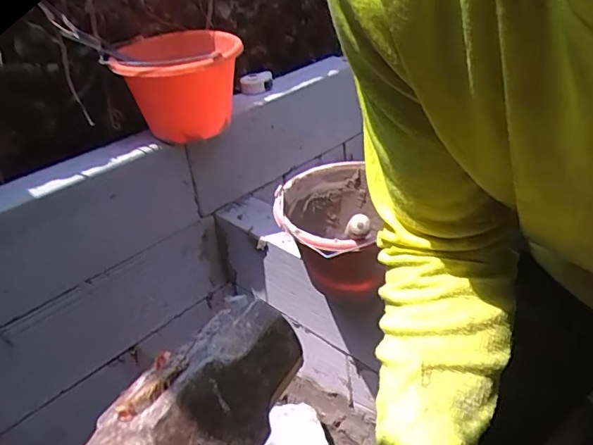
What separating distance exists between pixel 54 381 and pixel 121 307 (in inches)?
7.39

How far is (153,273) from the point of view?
1.091 meters

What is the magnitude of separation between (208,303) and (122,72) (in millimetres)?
555

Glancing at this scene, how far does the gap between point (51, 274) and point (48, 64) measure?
1.319 ft

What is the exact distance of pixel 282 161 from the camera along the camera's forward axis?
1.260 metres

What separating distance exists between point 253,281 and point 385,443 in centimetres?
91.8

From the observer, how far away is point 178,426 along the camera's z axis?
0.173m

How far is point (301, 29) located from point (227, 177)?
1.646 ft

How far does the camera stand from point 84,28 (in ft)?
3.104

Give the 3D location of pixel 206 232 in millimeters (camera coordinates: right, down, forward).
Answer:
(-206, 23, 1156)

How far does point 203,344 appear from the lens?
0.659 ft

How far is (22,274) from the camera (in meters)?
0.846

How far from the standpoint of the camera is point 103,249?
3.264 feet

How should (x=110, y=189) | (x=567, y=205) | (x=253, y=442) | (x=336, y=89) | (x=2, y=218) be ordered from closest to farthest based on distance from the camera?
(x=253, y=442) → (x=567, y=205) → (x=2, y=218) → (x=110, y=189) → (x=336, y=89)

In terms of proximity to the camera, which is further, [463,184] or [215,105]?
[215,105]

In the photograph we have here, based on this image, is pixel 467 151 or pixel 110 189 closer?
pixel 467 151

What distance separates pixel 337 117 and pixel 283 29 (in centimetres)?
27.5

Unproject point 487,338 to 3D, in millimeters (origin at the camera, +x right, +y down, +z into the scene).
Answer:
(125, 76, 332)

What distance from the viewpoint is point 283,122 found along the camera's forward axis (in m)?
1.246

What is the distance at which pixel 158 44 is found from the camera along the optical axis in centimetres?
107.8

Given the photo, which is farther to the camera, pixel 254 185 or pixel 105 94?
pixel 254 185

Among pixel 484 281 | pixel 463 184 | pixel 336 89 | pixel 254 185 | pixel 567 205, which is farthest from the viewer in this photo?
pixel 336 89

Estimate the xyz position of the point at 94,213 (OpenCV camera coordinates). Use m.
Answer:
(-0.383, -0.017, 0.952)
